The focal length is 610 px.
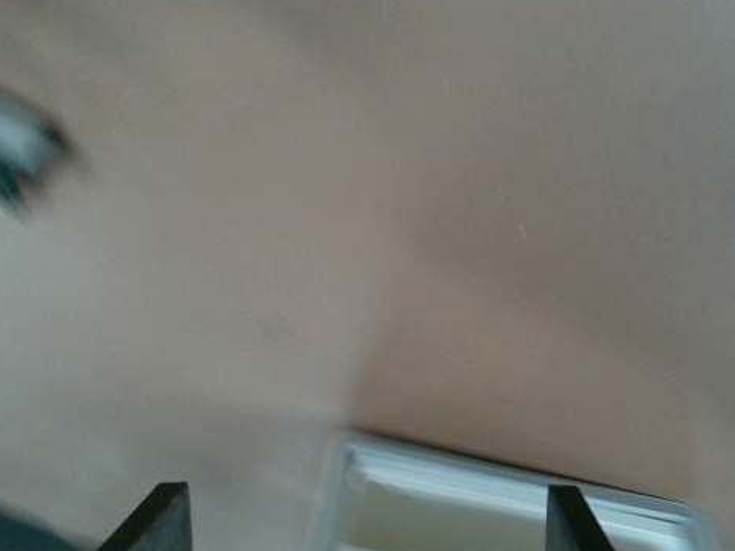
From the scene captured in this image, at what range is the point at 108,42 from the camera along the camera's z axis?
0.926 ft

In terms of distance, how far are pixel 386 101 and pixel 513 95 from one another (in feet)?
0.184

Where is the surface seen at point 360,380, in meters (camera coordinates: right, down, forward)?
(-0.004, 0.072, 0.416)

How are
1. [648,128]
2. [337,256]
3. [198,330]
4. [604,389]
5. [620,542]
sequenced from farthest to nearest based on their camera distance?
[620,542] > [198,330] > [604,389] > [337,256] > [648,128]

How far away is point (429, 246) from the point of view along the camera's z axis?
0.324m

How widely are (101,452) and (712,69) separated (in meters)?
0.552

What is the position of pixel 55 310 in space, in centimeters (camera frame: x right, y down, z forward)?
(-21.3, 2.4, 42.6)

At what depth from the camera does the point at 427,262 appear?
0.331 metres

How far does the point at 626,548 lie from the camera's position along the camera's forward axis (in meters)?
0.462

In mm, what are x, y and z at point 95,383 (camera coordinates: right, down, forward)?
(-210, 84, 480)

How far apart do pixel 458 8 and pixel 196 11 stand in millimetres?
112

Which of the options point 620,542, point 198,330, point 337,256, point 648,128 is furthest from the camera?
point 620,542

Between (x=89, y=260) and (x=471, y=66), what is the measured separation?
0.865ft

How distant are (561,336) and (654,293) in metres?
0.060

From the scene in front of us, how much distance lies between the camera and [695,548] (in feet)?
1.381

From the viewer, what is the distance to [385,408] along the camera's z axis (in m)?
0.432

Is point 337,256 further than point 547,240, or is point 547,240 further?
point 337,256

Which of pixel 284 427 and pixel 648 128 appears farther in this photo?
pixel 284 427

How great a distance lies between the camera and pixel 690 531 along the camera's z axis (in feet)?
1.411

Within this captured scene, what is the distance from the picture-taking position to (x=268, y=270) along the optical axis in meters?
0.360

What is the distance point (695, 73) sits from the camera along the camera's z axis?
0.776ft

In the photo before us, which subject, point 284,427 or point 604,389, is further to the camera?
point 284,427

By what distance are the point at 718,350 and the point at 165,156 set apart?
0.323 m
